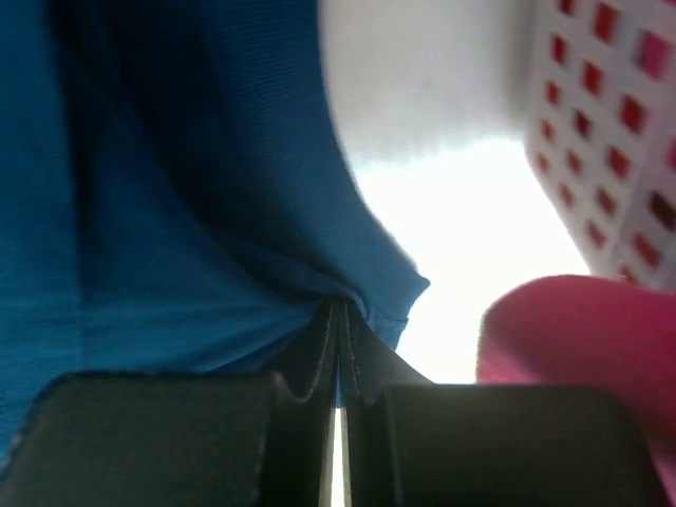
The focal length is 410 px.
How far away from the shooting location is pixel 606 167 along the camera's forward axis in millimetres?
81

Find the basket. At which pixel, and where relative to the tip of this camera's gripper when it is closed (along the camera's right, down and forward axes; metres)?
(613,106), offset (0.051, -0.045, -0.075)

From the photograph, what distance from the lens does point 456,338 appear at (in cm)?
21.8

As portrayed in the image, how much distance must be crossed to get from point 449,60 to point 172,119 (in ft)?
0.236

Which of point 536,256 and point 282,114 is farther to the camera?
point 536,256

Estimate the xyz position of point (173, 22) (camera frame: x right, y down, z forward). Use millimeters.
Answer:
(-34, -47, 82)

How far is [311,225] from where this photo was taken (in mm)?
128

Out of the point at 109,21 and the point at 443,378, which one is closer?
the point at 109,21

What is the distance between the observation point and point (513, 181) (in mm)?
146

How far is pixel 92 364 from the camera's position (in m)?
0.138

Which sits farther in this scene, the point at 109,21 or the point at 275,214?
the point at 275,214

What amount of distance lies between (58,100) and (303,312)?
0.091m

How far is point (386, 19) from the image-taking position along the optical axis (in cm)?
9.6

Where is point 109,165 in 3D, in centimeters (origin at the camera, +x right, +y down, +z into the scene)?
(-5.5, -2.2, 9.7)

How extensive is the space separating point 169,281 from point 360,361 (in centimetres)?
6.7

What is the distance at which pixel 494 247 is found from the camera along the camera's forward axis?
0.565 ft

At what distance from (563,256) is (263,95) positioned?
6.40 inches

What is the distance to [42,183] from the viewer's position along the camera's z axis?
93 millimetres
